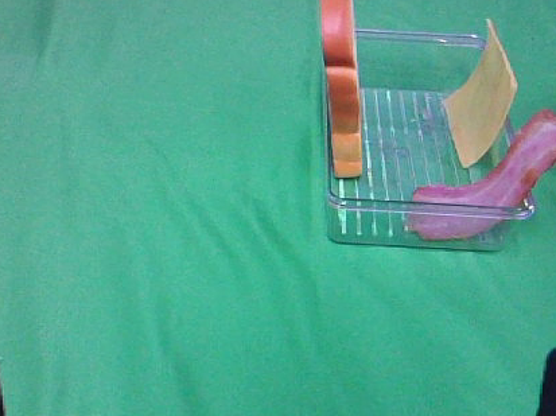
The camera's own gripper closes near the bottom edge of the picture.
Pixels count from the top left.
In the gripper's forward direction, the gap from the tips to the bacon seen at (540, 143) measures 31.6 centimeters.
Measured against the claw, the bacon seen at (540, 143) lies right.
